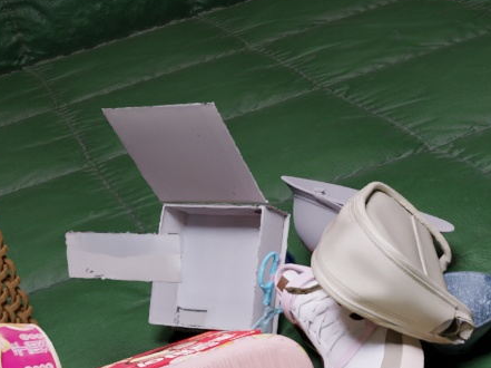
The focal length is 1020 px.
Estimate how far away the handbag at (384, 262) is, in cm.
110.9
